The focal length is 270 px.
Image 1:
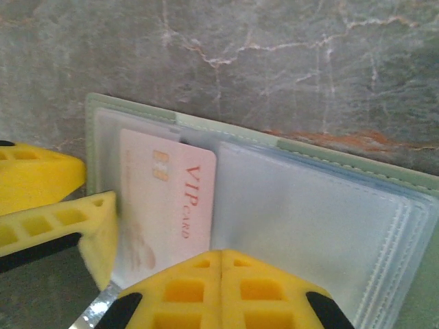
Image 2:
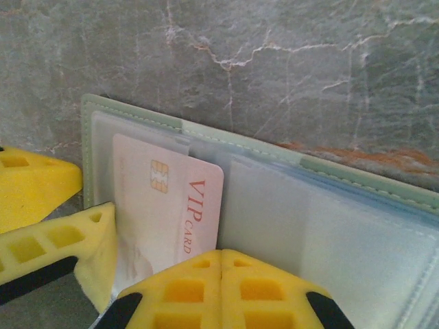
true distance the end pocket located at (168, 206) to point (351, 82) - 7.3 centimeters.
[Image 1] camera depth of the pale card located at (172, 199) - 10.6 centimeters.
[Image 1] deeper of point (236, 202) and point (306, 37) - Point (236, 202).
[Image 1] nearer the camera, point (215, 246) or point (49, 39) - Point (215, 246).
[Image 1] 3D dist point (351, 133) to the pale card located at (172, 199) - 6.8 centimeters.
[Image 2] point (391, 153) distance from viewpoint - 6.7 centimeters.
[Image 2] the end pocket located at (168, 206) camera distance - 10.2 centimeters.
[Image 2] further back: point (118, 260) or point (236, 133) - Point (118, 260).
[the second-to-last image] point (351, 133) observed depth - 7.9 centimeters.
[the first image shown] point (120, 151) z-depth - 12.4 centimeters.
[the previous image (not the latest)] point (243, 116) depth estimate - 9.6 centimeters.
